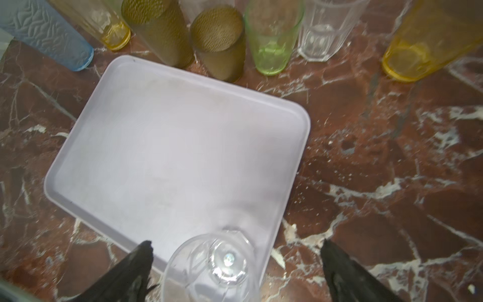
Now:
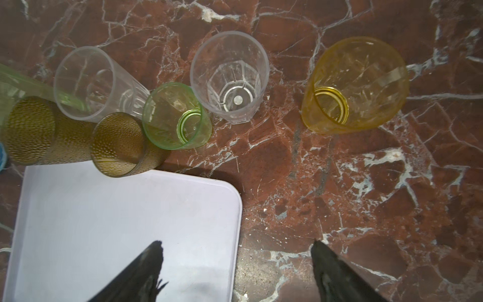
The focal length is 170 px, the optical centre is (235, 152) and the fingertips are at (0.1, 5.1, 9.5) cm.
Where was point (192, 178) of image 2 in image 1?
[262, 96]
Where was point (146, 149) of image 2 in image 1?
[236, 44]
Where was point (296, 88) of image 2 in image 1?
[379, 39]
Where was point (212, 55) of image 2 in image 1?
out of view
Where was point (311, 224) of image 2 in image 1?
[382, 165]
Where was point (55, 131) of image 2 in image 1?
[163, 12]
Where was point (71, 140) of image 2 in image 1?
[170, 27]
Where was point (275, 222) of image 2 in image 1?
[340, 156]
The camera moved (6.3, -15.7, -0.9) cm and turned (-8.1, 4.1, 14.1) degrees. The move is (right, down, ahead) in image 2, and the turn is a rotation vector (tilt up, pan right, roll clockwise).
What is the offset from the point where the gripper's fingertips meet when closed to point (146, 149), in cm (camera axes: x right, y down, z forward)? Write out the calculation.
Same point in image 1: (236, 44)
Lens distortion: small
Corrected for the turn = (236, 44) rotated by (8.1, -4.1, -14.1) degrees = (191, 11)
Shift in y = 11 - 149 = -138 px
Pixels from centre = 11 - 152 = -141 px
Depth = (focal length * move down - pixels from centre * move ahead) / shift = (170 * (-15.7) - (-141) * (-0.9)) / (-138) = (-2669 - 126.9) / (-138) = -2795.9 / (-138) = 20.3 cm
Right of the camera = (x - centre x) * depth / focal length = (146 - 235) * 20.3 / 170 = -10.6 cm
Down from the camera = (y - centre y) * depth / focal length = (149 - 152) * 20.3 / 170 = -0.4 cm
Offset = (right, down, depth) - fingertips = (-10.6, -0.4, 20.3) - (0.1, 5.1, 9.5) = (-10.7, -5.5, 10.8) cm
Is that point where the fingertips would close? no
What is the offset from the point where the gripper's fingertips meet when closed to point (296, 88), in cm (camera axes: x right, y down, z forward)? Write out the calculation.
Same point in image 1: (379, 39)
Lens distortion: small
Corrected for the turn = (379, 39) rotated by (8.1, -4.1, -14.1) degrees = (339, -26)
Shift in y = -26 - 88 = -114 px
Pixels from centre = -26 - 152 = -178 px
Depth = (focal length * move down - pixels from centre * move ahead) / shift = (170 * (-15.7) - (-178) * (-0.9)) / (-114) = (-2669 - 160.2) / (-114) = -2829.2 / (-114) = 24.8 cm
Right of the camera ≈ 8.9 cm
Down from the camera ≈ -8.6 cm
Offset = (right, down, depth) - fingertips = (8.9, -8.6, 24.8) - (0.1, 5.1, 9.5) = (8.8, -13.7, 15.3) cm
Is that point where the fingertips would close? no
